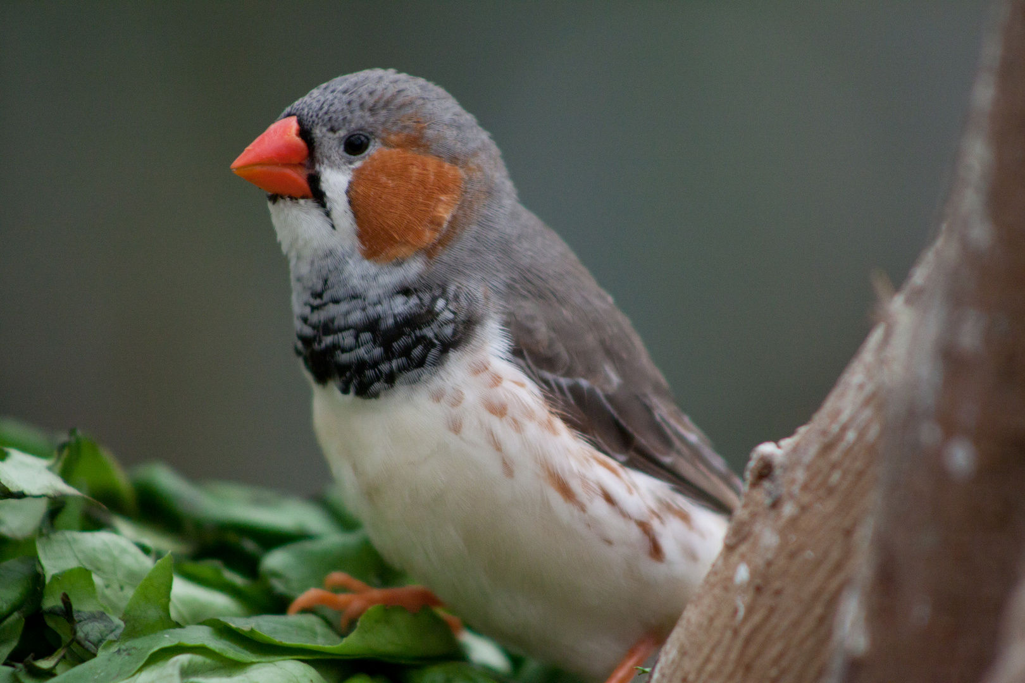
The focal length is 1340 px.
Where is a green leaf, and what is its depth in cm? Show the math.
Position in the image: (362, 640)
Endpoints: (206, 621), (454, 638)
Size in pixels = √((454 - 206)² + (638 - 621)²) = 249 px
Physical size ≈ 2.2 cm
Depth = focal length × physical size / size in pixels = 1340 × 2.2 / 249 = 11.8 cm
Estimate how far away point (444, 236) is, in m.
0.135
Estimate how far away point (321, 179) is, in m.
0.134
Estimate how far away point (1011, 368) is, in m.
0.083
